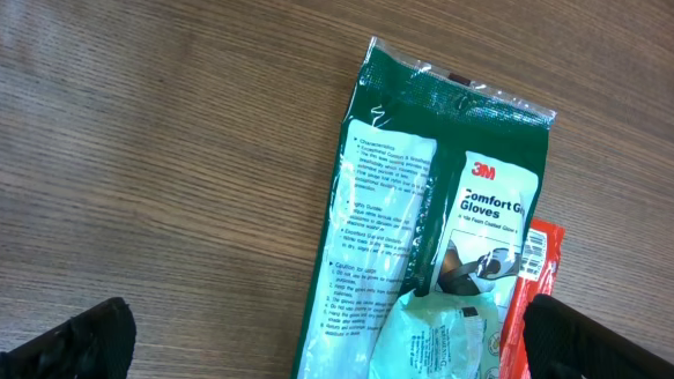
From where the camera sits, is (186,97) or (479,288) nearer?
(186,97)

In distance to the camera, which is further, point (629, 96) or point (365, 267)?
point (629, 96)

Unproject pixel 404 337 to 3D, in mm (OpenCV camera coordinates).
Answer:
(32, 71, 180)

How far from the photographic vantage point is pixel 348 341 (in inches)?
7.77

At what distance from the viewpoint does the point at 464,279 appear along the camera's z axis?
22.0cm

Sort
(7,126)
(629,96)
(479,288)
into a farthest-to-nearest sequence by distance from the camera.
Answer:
(629,96), (479,288), (7,126)

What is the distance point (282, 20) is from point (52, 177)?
138mm

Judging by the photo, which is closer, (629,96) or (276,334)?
(276,334)

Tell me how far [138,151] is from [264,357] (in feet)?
0.413

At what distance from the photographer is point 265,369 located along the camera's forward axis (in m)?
0.203

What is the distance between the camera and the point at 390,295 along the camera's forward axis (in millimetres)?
207

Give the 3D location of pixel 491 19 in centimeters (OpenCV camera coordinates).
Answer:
(9.8, -10.8, 23.7)

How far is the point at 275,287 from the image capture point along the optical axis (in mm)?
203

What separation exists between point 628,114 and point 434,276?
193 mm

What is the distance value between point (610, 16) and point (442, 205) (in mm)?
193

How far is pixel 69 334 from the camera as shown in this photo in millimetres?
71

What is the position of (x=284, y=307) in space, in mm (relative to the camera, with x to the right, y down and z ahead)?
(-28, 65, 205)

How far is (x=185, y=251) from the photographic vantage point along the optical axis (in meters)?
0.190

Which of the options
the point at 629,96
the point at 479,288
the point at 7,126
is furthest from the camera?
the point at 629,96

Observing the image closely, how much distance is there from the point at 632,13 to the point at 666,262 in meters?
0.186

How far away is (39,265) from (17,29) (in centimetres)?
10.9

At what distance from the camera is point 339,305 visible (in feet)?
0.641

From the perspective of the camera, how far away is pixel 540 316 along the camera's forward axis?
0.083m
